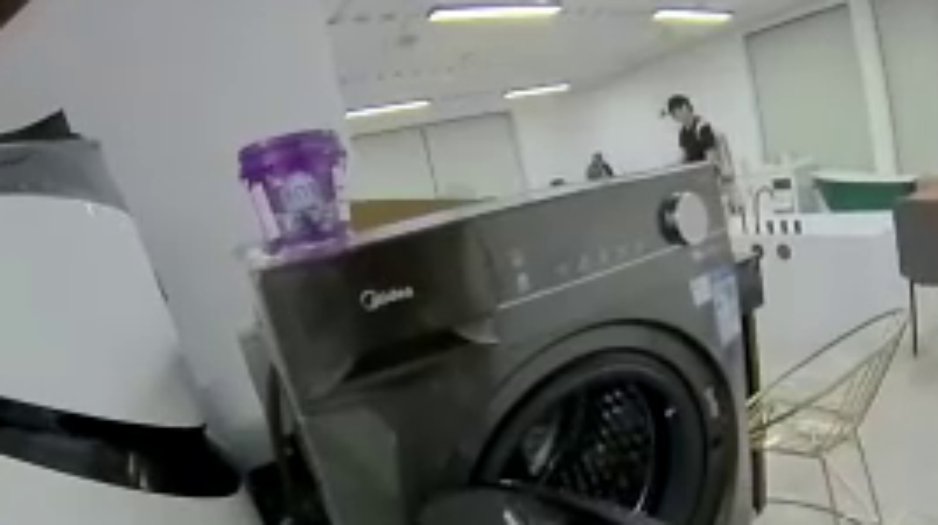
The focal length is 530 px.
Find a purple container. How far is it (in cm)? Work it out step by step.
Pixel: (295, 180)
Endpoints: (254, 198), (340, 181)
Apparent size = √((340 - 254)² + (198 - 181)²) = 88 px
Physical size ≈ 13.2 cm
Depth = focal length × physical size / apparent size = 530 × 13.2 / 88 = 79.5 cm
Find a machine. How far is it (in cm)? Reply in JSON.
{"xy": [519, 390], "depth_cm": 53.7}
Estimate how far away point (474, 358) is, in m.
0.508
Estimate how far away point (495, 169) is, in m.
5.780
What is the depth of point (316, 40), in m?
1.840
